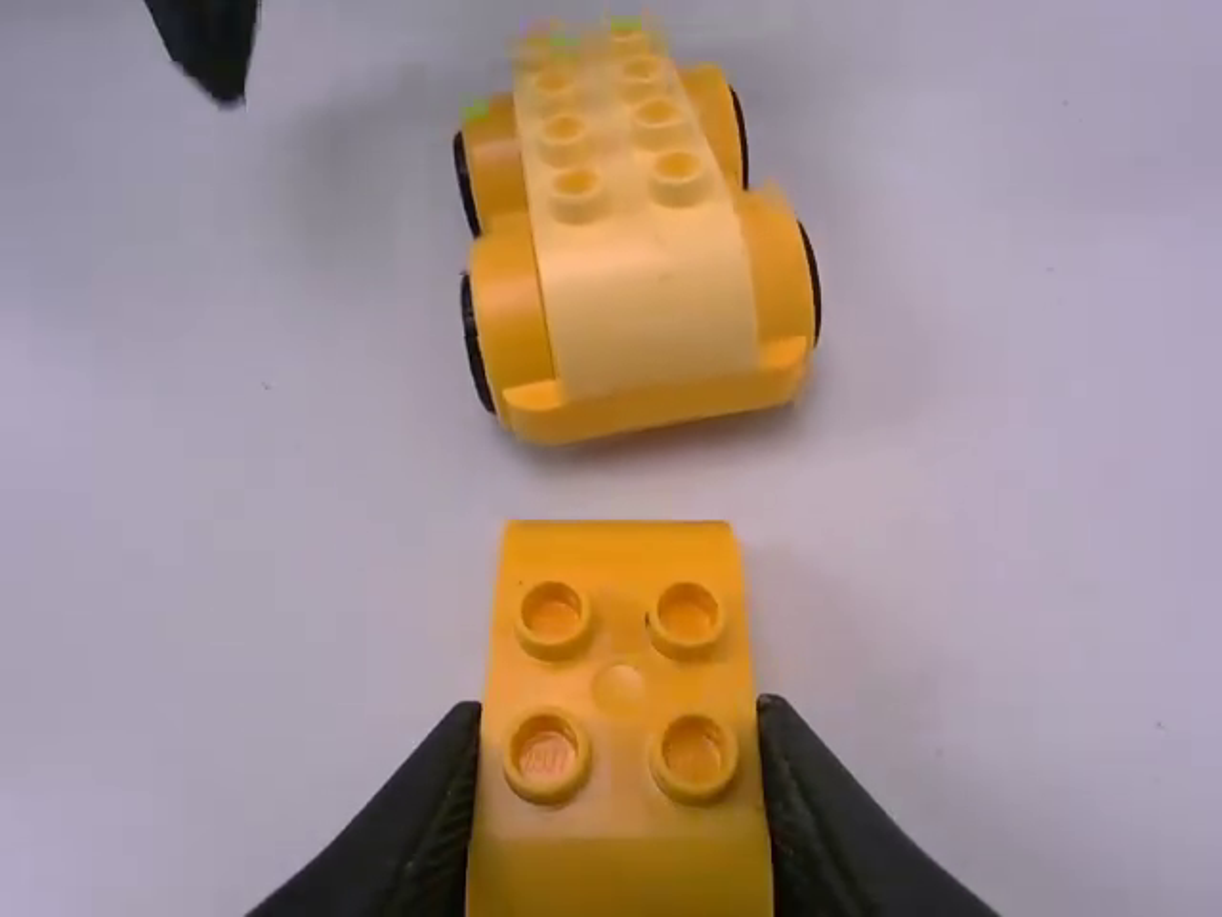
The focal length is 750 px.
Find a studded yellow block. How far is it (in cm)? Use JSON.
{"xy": [621, 793], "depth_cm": 7.9}
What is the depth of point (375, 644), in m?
0.123
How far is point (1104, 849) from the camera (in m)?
0.096
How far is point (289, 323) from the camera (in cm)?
17.2
